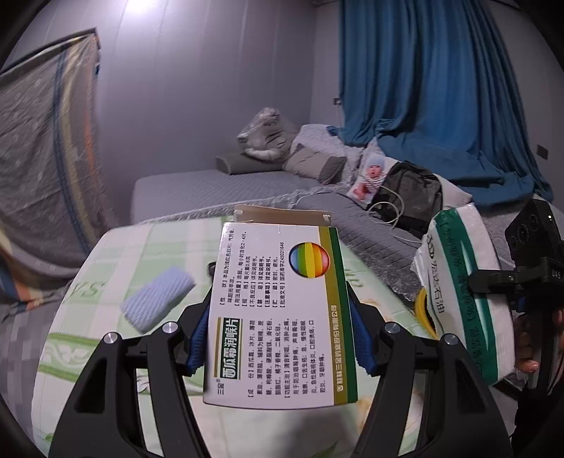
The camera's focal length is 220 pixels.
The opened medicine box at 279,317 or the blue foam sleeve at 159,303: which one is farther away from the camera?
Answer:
blue foam sleeve
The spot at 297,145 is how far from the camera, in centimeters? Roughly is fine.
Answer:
205
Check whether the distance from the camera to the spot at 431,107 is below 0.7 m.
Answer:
No.
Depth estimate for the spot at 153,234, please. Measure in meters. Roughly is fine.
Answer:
0.55
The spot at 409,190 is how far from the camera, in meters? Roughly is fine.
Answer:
1.08
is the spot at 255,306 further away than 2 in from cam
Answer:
Yes.
